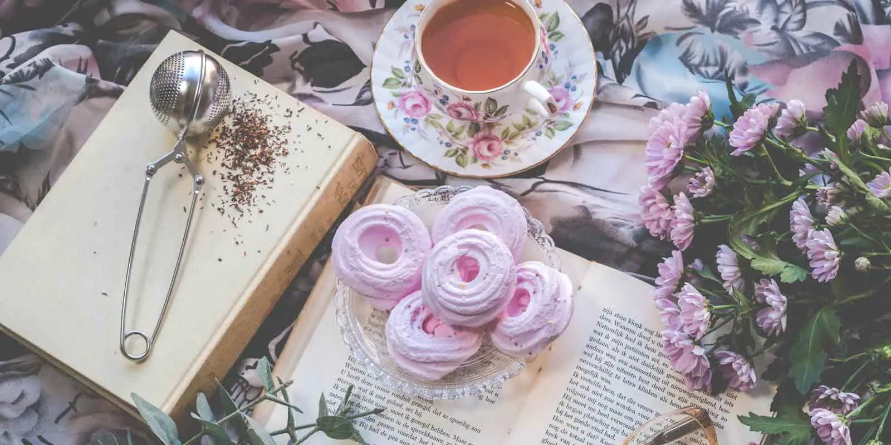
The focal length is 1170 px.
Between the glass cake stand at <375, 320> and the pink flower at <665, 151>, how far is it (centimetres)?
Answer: 20.4cm
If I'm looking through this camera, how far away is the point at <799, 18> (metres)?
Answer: 0.742m
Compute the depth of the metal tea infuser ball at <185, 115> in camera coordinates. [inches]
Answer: 27.3in
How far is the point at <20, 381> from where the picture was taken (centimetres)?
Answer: 73.4cm
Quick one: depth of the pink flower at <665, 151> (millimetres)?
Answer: 670mm
